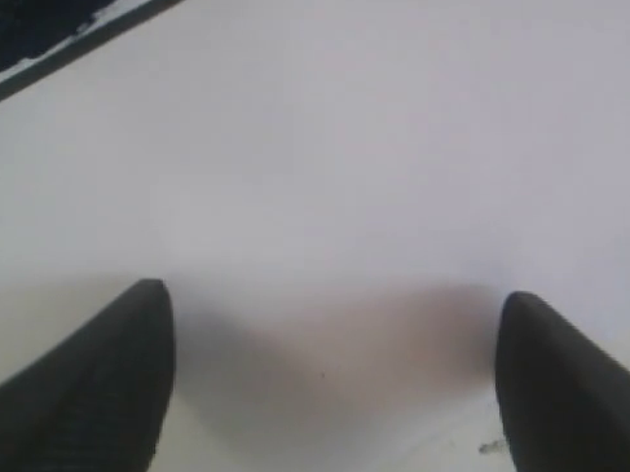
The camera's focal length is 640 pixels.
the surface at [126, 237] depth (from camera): 0.126 metres
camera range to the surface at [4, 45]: 0.120 metres
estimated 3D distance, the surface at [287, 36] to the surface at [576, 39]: 0.056 metres
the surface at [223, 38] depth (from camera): 0.121 metres
